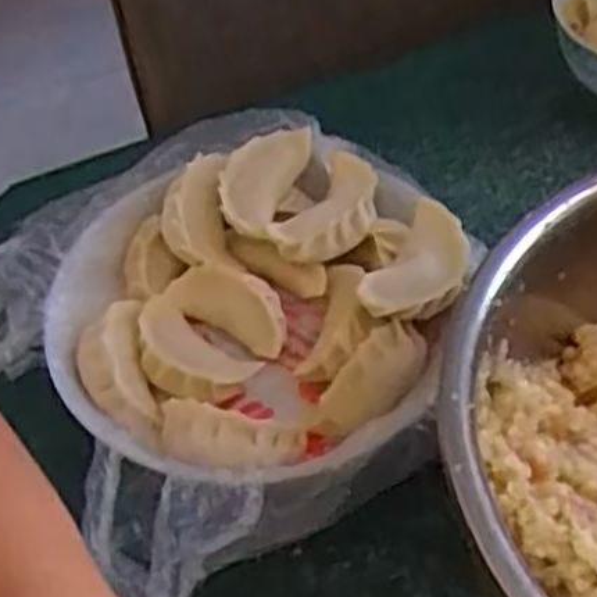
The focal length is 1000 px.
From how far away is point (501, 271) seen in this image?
0.367 metres

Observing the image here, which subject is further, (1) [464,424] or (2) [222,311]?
(2) [222,311]

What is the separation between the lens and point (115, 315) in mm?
460

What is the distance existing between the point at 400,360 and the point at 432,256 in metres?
0.053

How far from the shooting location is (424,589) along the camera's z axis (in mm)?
401

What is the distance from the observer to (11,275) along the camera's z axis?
18.06 inches

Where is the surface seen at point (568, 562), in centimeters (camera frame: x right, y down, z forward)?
(8.6, 8.4, 32.1)

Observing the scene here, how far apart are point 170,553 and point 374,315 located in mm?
140

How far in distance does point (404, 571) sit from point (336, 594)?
29 millimetres

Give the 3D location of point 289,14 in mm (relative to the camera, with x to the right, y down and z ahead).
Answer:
(-7, -228, 796)

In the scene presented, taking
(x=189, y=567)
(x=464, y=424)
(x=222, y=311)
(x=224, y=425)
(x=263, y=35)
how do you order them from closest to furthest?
(x=464, y=424), (x=189, y=567), (x=224, y=425), (x=222, y=311), (x=263, y=35)

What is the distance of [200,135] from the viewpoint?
525 mm

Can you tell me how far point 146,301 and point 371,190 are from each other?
12.2cm

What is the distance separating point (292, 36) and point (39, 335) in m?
0.472

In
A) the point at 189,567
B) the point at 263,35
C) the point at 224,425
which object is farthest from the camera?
the point at 263,35

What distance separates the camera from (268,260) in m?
0.481

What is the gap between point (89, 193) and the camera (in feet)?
1.683

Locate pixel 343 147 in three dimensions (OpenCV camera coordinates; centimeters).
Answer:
(2.3, -7.7, 50.7)

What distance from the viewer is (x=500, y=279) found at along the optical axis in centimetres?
36.5

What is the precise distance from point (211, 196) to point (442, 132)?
0.168 metres

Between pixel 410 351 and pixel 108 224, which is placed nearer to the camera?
pixel 410 351

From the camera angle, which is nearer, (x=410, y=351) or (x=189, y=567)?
(x=189, y=567)

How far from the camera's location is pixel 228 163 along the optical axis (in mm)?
498
